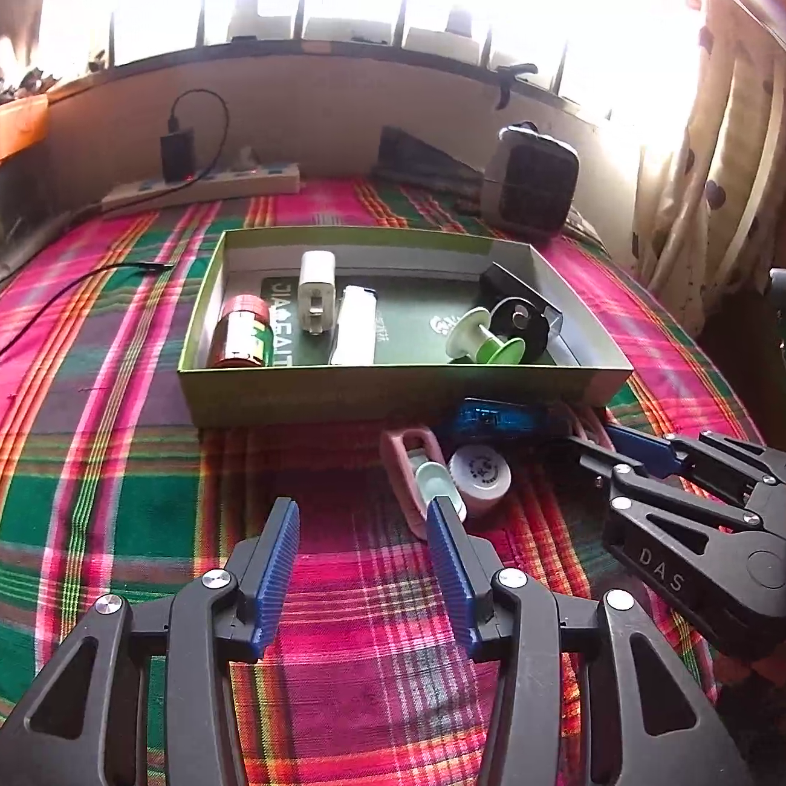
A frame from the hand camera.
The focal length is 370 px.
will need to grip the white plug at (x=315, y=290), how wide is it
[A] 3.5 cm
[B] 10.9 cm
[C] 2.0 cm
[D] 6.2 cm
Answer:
C
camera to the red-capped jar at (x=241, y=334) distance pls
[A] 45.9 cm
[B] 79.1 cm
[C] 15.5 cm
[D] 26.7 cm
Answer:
C
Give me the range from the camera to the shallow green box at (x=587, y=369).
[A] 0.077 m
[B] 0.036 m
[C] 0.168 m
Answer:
C
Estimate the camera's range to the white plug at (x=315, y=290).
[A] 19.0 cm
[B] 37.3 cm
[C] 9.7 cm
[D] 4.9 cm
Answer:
A
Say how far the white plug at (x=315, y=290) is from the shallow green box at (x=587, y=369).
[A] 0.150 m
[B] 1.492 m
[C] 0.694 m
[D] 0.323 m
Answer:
A
